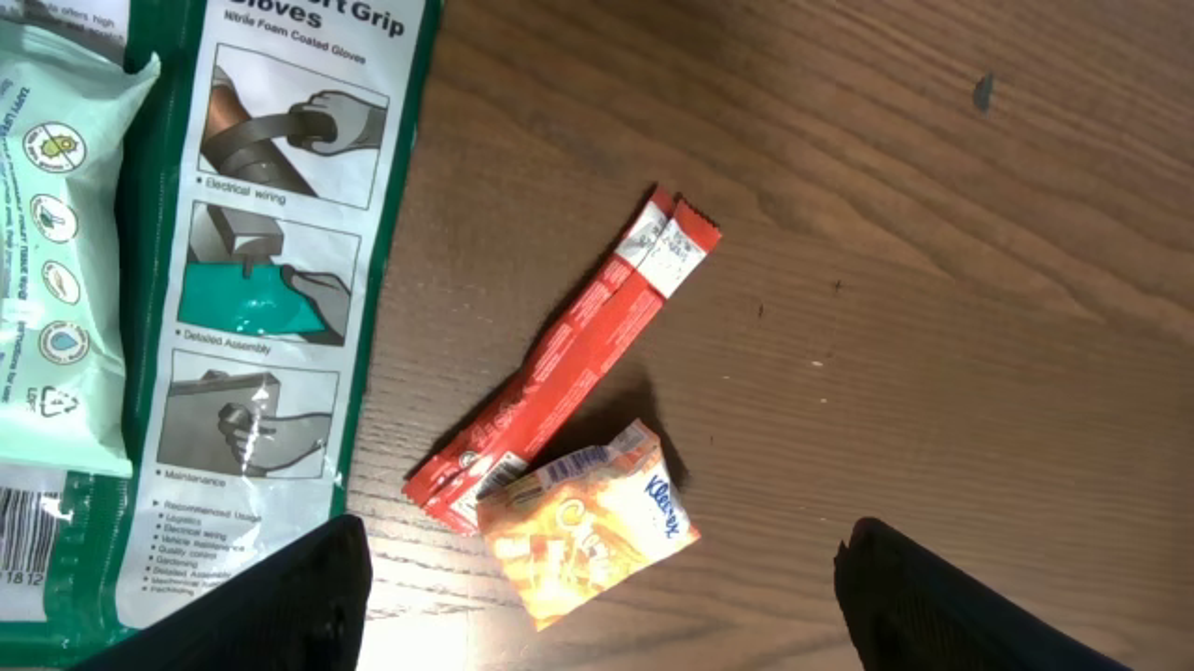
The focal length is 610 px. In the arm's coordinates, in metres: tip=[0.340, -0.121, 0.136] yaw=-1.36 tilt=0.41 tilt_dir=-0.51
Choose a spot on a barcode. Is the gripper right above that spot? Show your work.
Barcode: pixel (27, 520)
Where the gripper would land: (493, 369)
Error right in the picture ≈ -0.148 m
Error up in the picture ≈ -0.040 m
Picture right, in the arm's axes = (cos(yaw), sin(yaw)) = (cos(-1.36), sin(-1.36)) = (0.209, -0.978)
Picture up, in the arm's axes = (-sin(yaw), cos(yaw)) = (0.978, 0.209)
Move = error right × picture right + error up × picture up = -0.148 × (0.209, -0.978) + (-0.040) × (0.978, 0.209) = (-0.070, 0.136) m
New position = tip + move = (0.340, -0.121) + (-0.070, 0.136) = (0.270, 0.015) m
Length of the move = √((-0.070)² + 0.136²) = 0.153 m
Lined up (within 0.02 m)? 0.153 ≥ 0.02, so no
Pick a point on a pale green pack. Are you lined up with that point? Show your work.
Pale green pack: pixel (71, 99)
Where the gripper would land: (493, 369)
Error right in the picture ≈ -0.111 m
Error up in the picture ≈ 0.083 m
Picture right, in the arm's axes = (cos(yaw), sin(yaw)) = (cos(-1.36), sin(-1.36)) = (0.209, -0.978)
Picture up, in the arm's axes = (-sin(yaw), cos(yaw)) = (0.978, 0.209)
Move = error right × picture right + error up × picture up = -0.111 × (0.209, -0.978) + 0.083 × (0.978, 0.209) = (0.058, 0.126) m
New position = tip + move = (0.340, -0.121) + (0.058, 0.126) = (0.398, 0.005) m
Length of the move = √(0.058² + 0.126²) = 0.139 m
Lined up (within 0.02 m)? 0.139 ≥ 0.02, so no
